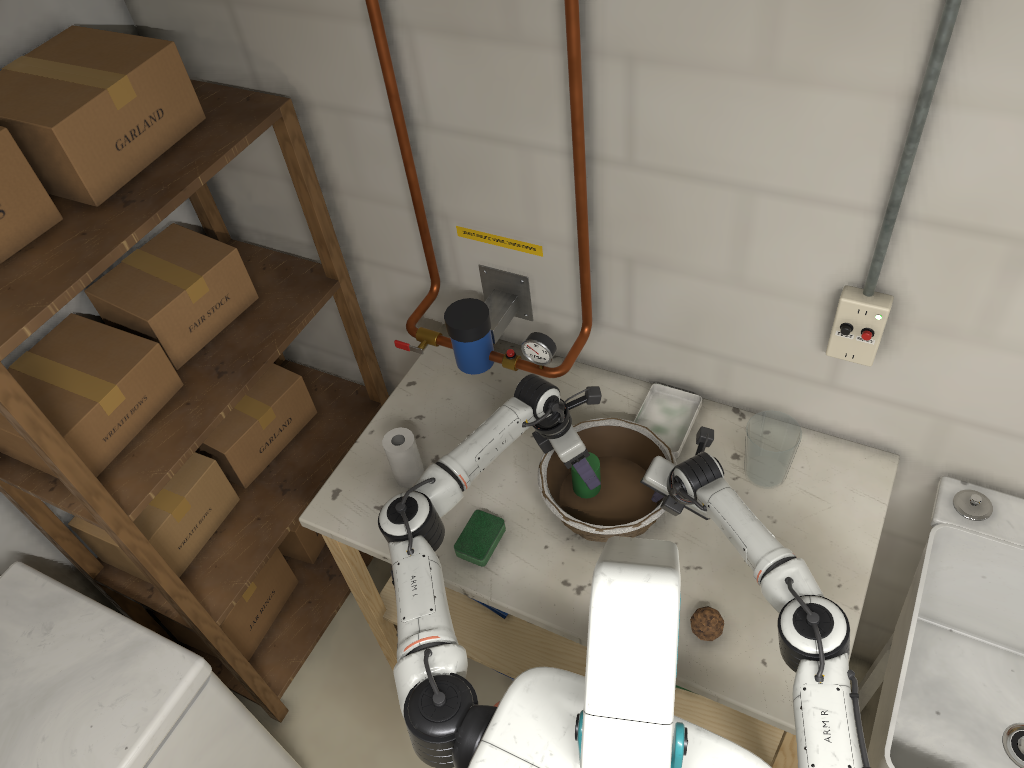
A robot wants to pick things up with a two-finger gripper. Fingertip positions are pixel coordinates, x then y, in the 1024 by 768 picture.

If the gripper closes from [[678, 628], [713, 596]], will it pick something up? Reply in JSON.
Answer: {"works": false, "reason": "slips"}

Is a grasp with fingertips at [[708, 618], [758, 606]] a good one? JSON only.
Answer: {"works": false, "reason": "finger_hits_object"}

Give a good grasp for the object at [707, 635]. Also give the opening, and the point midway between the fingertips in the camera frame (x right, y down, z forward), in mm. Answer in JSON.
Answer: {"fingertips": [[704, 601], [711, 644]], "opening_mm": 78, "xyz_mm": [330, 402, 1403]}

